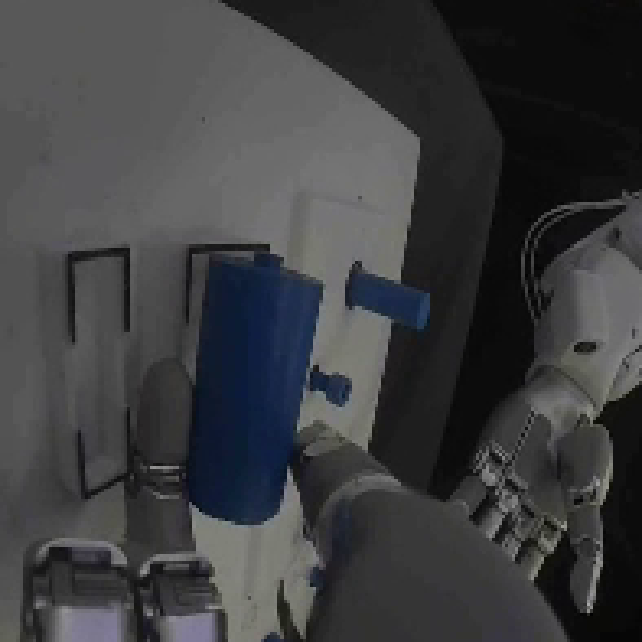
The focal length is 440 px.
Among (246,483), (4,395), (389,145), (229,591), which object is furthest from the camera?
(389,145)

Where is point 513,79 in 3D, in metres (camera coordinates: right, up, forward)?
(0.595, 0.621, 1.306)

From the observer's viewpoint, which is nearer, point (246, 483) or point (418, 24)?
point (246, 483)

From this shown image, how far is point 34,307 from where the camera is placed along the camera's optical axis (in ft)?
0.32

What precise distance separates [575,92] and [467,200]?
1.01m

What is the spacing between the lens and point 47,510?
107 mm

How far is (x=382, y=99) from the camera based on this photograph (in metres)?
0.26

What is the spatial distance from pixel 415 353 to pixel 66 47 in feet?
1.24

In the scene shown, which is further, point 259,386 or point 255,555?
point 255,555

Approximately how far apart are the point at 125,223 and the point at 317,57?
118 mm

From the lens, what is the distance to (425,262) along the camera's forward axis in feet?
1.31

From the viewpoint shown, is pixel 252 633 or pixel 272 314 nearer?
pixel 272 314

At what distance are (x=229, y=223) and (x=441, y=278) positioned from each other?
1.121 feet

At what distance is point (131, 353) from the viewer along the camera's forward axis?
0.383 ft

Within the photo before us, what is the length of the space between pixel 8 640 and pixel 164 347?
3.55 inches

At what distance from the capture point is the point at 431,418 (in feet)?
1.91

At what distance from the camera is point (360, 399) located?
308 millimetres

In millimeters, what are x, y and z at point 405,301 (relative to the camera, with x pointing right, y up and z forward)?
(43, 9, 228)

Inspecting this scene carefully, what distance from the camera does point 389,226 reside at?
0.30 metres

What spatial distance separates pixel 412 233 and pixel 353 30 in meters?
0.15

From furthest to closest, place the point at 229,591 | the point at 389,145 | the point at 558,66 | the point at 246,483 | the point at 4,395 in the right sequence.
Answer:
the point at 558,66, the point at 389,145, the point at 229,591, the point at 246,483, the point at 4,395

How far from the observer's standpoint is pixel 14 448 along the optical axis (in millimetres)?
96

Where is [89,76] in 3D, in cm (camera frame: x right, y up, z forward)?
(-5.7, 5.5, 10.4)
